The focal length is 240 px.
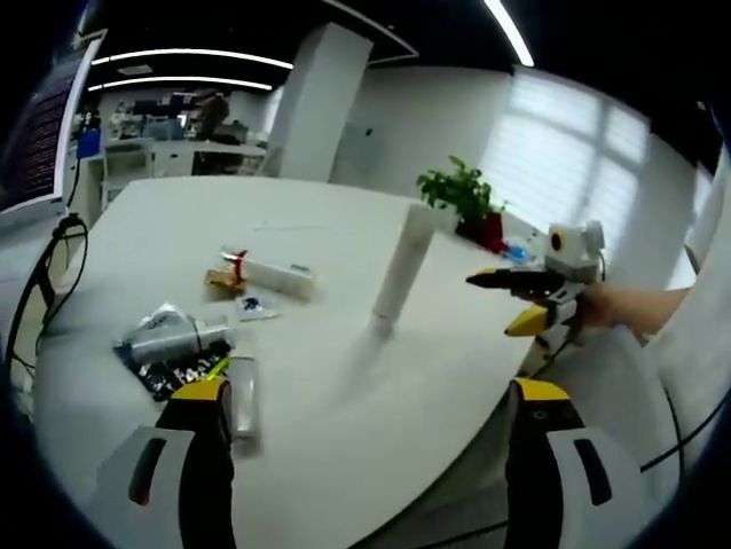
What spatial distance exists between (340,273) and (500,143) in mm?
2564

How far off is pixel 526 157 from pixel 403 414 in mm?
2648

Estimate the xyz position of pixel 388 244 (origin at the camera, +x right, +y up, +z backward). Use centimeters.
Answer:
(6.7, 8.5, -69.1)

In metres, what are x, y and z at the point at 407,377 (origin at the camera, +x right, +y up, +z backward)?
(0.053, -0.131, -0.288)

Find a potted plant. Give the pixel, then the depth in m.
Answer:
(463, 195), 0.974 m

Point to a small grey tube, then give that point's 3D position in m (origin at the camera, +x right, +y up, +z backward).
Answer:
(242, 395), at (-0.109, -0.107, -0.176)

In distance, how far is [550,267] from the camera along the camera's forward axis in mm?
263

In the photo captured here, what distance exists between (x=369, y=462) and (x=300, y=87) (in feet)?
10.38

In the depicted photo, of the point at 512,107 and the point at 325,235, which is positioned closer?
the point at 325,235

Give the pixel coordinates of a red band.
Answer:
(238,266)

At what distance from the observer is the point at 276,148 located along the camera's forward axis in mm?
1694

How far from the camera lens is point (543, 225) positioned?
188.8cm

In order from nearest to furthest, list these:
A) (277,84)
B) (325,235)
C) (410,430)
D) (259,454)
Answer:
1. (259,454)
2. (410,430)
3. (325,235)
4. (277,84)

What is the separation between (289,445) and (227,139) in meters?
3.24

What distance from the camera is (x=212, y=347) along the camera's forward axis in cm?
22.5

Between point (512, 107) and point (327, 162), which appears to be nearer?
point (512, 107)

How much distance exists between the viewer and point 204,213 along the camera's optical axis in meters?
0.53

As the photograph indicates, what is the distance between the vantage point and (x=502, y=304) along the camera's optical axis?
569 millimetres

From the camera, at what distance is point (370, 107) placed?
10.374 feet

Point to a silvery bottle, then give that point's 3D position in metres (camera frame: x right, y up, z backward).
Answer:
[177, 336], at (-0.195, -0.064, -0.190)

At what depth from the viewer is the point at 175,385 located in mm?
168
